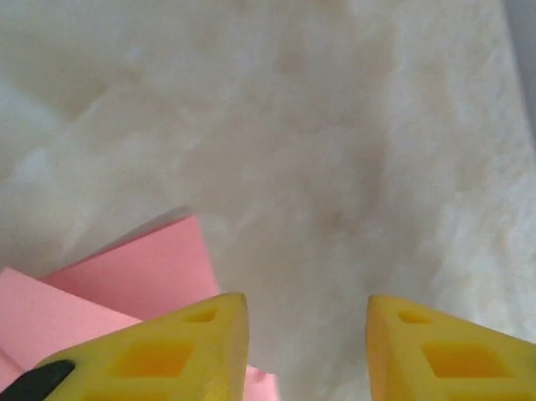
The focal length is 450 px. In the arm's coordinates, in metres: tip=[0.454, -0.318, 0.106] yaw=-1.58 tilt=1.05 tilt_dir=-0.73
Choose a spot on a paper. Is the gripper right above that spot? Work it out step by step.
Paper: at (26, 319)
Going straight down, the gripper lands at: (111, 296)
Error right in the picture ≈ -0.024 m
Error up in the picture ≈ -0.006 m
Picture right, in the arm's axes = (cos(yaw), sin(yaw)) = (cos(-1.58), sin(-1.58)) = (-0.009, -1.000)
Picture up, in the arm's axes = (-sin(yaw), cos(yaw)) = (1.000, -0.009)
Move = error right * picture right + error up * picture up = -0.024 * (-0.009, -1.000) + (-0.006) * (1.000, -0.009) = (-0.006, 0.024) m
Goal = tip + move = (0.454, -0.318) + (-0.006, 0.024) = (0.448, -0.294) m
Distance to move = sqrt((-0.006)^2 + 0.024^2) = 0.025 m
Lined up (within 0.02 m)? 0.025 >= 0.02, so no
